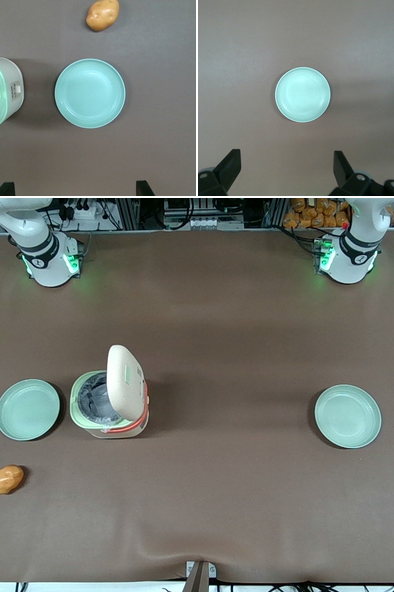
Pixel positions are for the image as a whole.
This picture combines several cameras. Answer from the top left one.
Prompt: What's the length of the vector from the point at (100, 25) to the point at (84, 81) in centimetres? Return JSON.
Response: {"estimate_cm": 16}

Prompt: Taking depth into account, what's the distance between the point at (15, 69) and the point at (130, 188) in centimetres? Return JSON.
Response: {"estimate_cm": 51}

Prompt: Could you tell me how far apart the point at (0, 118) and the point at (190, 149) really are in centimetres? Return JSON.
Response: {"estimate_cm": 56}

Prompt: From where the camera stands, is the point at (100, 25) or the point at (190, 149) closer? Return JSON.
Response: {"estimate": "point at (100, 25)"}

Prompt: How far does the point at (15, 69) lie from the point of view of this shot in centimetres? Return JSON.
Response: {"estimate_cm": 53}

Prompt: Out of the point at (130, 188) and the point at (0, 118), which is closer in? Return JSON.
Response: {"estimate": "point at (0, 118)"}

